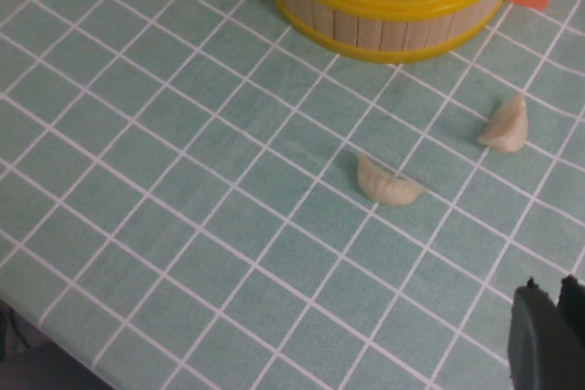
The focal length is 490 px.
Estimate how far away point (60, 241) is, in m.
0.354
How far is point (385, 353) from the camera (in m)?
0.335
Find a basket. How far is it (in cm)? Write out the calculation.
Pixel: (394, 32)
Edges: (299, 31), (479, 31)
Apparent size = 479 - 299 = 180 px
Physical size ≈ 15.0 cm
Depth = focal length * physical size / apparent size = 490 * 15.0 / 180 = 40.8 cm
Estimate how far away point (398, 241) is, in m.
0.361
